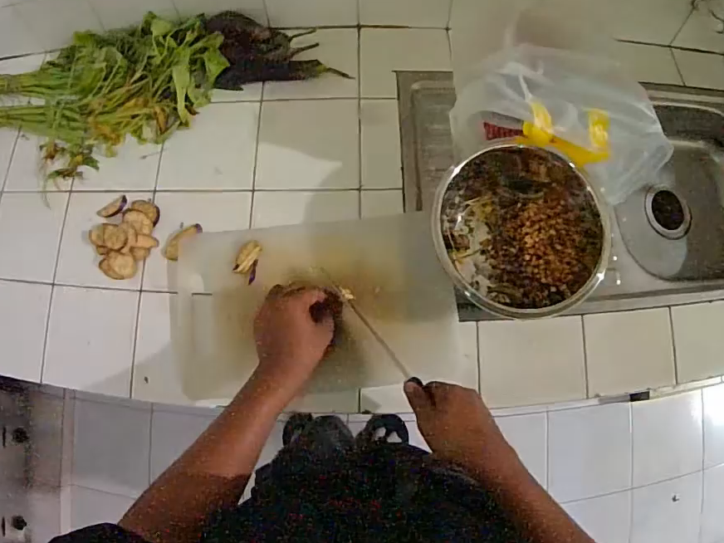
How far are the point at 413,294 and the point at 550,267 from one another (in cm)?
18.5

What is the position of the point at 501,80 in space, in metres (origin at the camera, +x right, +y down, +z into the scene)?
(0.172, -0.227, 0.576)

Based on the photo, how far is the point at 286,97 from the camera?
2.466 ft

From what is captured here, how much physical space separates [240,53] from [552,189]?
0.52 m

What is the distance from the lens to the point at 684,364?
0.66m

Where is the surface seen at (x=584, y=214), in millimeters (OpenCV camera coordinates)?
(317, -72, 679)

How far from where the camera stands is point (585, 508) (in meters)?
1.39

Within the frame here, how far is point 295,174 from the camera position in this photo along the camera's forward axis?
2.371 feet

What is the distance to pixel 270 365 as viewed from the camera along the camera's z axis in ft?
1.81

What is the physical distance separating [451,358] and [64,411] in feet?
4.24

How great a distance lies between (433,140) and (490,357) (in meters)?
0.91

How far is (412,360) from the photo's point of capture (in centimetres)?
63.0

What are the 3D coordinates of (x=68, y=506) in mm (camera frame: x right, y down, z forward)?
(-914, 800, 1338)

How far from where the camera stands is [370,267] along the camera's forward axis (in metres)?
0.67

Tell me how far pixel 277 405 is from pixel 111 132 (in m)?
0.52

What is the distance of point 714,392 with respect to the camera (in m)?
1.37

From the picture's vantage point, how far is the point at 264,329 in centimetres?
60.8
